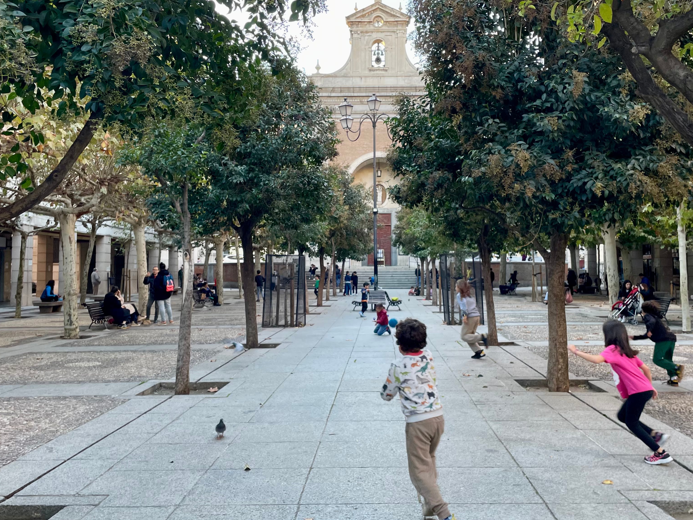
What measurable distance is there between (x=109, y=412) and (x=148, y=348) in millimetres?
6716

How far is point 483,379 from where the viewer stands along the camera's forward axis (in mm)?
9679

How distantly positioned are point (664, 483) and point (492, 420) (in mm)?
2270

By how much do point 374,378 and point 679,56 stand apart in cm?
600

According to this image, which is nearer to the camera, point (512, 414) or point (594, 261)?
point (512, 414)

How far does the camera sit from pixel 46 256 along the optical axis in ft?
116

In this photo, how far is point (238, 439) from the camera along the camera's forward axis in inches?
253

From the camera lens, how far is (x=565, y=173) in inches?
300

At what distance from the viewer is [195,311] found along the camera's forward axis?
28.1 meters

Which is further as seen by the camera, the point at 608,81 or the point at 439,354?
the point at 439,354

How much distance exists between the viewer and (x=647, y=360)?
38.6 ft

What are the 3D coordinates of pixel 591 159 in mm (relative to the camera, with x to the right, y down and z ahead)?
(2945, -1203, 7519)

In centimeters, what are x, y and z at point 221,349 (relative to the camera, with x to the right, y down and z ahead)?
(-271, 194, 1382)

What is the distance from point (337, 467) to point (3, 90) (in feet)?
12.8

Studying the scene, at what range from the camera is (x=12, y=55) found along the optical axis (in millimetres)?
3854

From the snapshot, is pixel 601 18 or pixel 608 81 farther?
pixel 608 81

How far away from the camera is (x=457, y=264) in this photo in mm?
24572

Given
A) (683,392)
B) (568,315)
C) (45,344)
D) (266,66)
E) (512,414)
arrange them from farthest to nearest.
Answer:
(568,315)
(45,344)
(266,66)
(683,392)
(512,414)

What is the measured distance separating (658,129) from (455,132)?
8.86 ft

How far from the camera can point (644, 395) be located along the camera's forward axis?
5527 mm

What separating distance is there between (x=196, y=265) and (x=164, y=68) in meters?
46.5

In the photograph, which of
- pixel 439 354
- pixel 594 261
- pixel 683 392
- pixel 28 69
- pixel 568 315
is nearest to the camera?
pixel 28 69

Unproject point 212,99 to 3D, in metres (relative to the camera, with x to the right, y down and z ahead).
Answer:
(-1.22, -1.46, 5.77)
